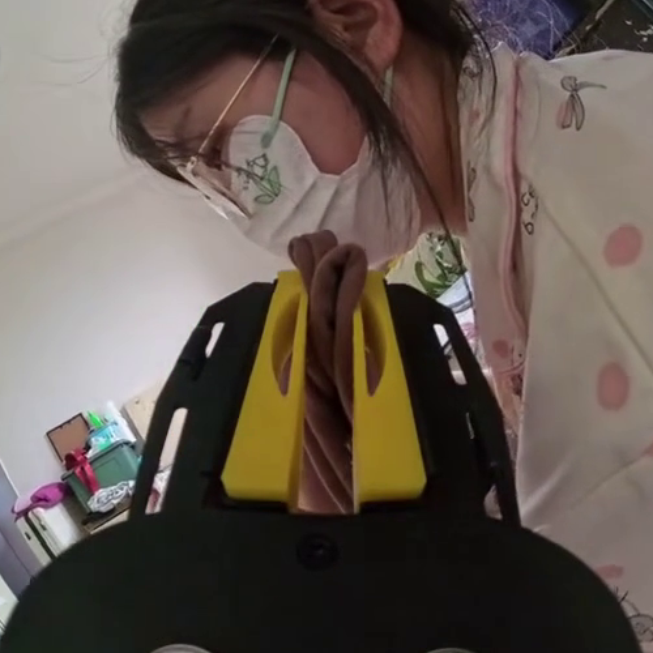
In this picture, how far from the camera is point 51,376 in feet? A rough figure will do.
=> 7
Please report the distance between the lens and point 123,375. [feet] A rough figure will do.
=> 8
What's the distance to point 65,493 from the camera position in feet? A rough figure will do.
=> 6
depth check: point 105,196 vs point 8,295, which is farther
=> point 105,196
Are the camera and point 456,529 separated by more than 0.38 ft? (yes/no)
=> No.
